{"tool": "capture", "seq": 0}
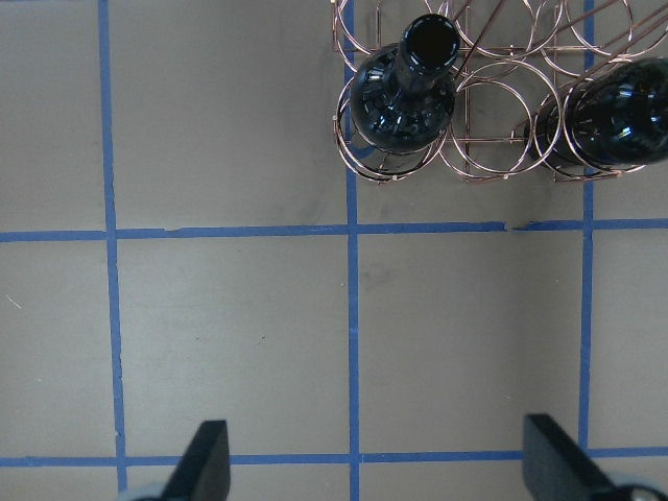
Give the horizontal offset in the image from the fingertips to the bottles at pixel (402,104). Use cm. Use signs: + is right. +2.8
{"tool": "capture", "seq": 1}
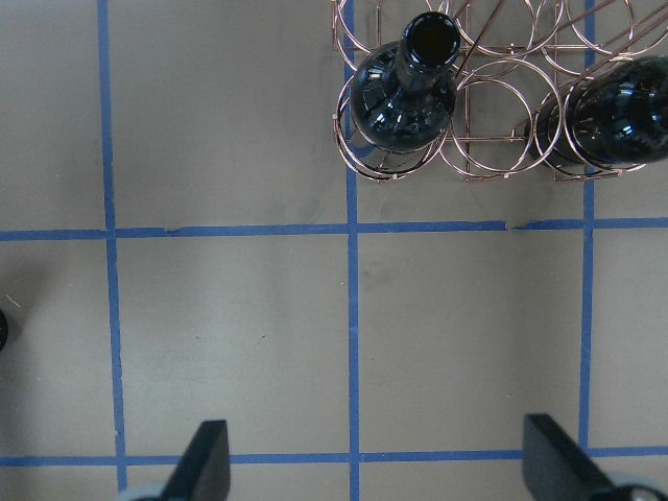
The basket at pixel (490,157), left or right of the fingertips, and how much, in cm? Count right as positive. +14.1
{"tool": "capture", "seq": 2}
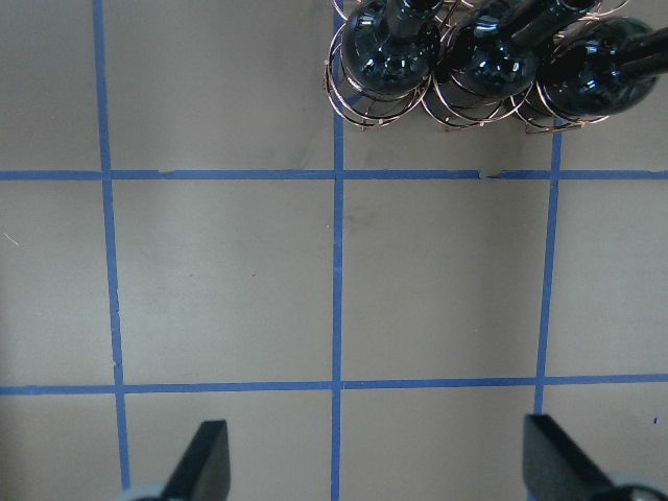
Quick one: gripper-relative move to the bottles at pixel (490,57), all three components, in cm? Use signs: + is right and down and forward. [+9.7, -17.8, +19.7]
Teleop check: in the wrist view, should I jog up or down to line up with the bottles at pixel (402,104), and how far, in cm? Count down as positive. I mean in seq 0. -13.5
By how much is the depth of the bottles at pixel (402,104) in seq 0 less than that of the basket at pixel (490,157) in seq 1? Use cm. 18.3
